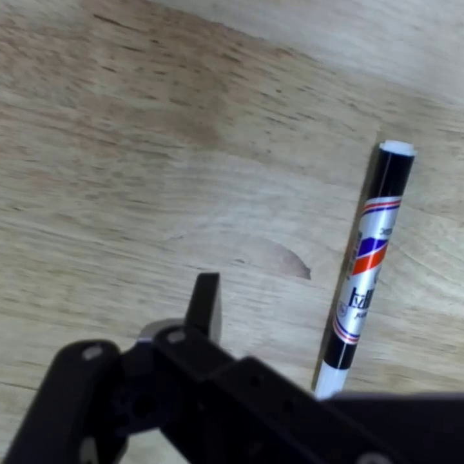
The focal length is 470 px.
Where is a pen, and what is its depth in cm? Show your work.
Location: (395, 156)
Edges: (348, 266), (378, 275)
Apparent size = √((378 - 348)² + (275 - 266)²) = 31 px
True size ≈ 1.5 cm
Depth = focal length · true size / apparent size = 470 · 1.5 / 31 = 22.7 cm
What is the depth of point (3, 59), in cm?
19.8
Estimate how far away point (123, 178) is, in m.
0.218
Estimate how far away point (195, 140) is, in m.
0.214
